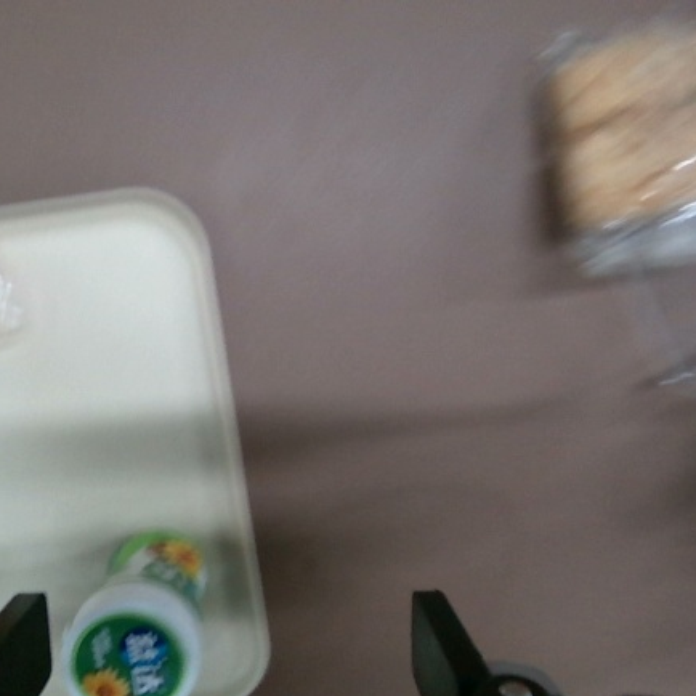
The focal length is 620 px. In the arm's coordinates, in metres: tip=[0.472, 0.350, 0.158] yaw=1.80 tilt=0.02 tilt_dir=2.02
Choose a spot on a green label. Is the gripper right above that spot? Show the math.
Green label: at (135, 650)
Spot straight below the gripper: (250, 448)
Offset right in the image ≈ -0.040 m
Offset up in the image ≈ -0.046 m
Image right, in the arm's axes = (cos(yaw), sin(yaw)) = (cos(1.80), sin(1.80)) = (-0.227, 0.974)
Image up, in the arm's axes = (-sin(yaw), cos(yaw)) = (-0.974, -0.227)
Move = offset right · image right + offset up · image up = -0.040 · (-0.227, 0.974) + (-0.046) · (-0.974, -0.227) = (0.054, -0.029) m
New position = tip + move = (0.472, 0.350) + (0.054, -0.029) = (0.526, 0.321) m
Length of the move = √(0.054² + (-0.029)²) = 0.061 m
Lined up (within 0.02 m)? 0.061 ≥ 0.02, so no
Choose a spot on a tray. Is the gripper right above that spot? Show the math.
Tray: at (76, 417)
Spot straight below the gripper: (250, 448)
Offset right in the image ≈ -0.088 m
Offset up in the image ≈ 0.019 m
Image right, in the arm's axes = (cos(yaw), sin(yaw)) = (cos(1.80), sin(1.80)) = (-0.227, 0.974)
Image up, in the arm's axes = (-sin(yaw), cos(yaw)) = (-0.974, -0.227)
Move = offset right · image right + offset up · image up = -0.088 · (-0.227, 0.974) + 0.019 · (-0.974, -0.227) = (0.001, -0.090) m
New position = tip + move = (0.472, 0.350) + (0.001, -0.090) = (0.473, 0.260) m
Length of the move = √(0.001² + (-0.090)²) = 0.090 m
Lined up (within 0.02 m)? 0.090 ≥ 0.02, so no
